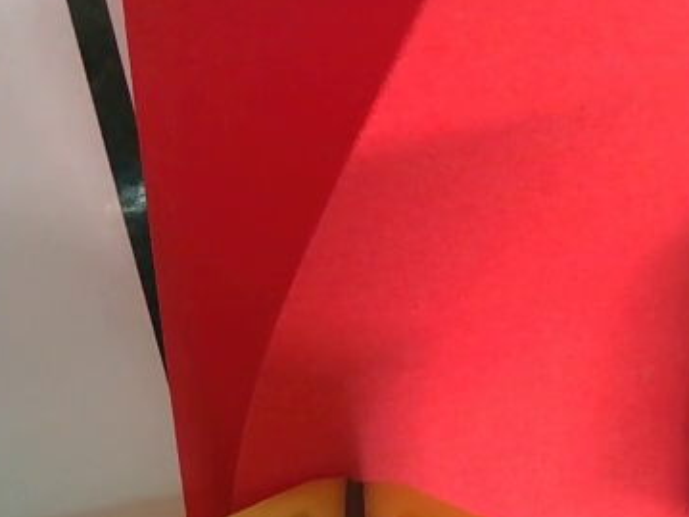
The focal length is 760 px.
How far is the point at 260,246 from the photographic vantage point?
0.087 meters

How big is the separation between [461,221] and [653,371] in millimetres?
43

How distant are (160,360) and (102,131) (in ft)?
0.084

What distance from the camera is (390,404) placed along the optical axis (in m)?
0.095

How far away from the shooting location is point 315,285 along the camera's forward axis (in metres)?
0.090

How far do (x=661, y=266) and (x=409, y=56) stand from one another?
5.2 cm

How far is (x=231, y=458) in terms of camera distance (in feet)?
0.290

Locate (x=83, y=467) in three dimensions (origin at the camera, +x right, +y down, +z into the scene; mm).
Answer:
(-28, 23, 82)

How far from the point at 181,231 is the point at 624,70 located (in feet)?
0.220

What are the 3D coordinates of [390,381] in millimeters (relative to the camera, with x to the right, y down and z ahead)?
(6, 15, 95)

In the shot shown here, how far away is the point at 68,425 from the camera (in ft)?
0.265

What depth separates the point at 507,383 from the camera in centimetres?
10.3

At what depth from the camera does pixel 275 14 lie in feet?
0.277

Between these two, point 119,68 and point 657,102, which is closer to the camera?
point 119,68

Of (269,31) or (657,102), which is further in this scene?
(657,102)

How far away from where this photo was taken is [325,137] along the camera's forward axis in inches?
3.49

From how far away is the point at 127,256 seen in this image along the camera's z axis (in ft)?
0.269

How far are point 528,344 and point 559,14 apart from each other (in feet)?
0.148

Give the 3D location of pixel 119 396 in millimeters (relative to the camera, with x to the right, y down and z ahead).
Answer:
(-25, 15, 83)

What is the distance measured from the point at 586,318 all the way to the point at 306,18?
2.26 inches

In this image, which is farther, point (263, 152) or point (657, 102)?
point (657, 102)
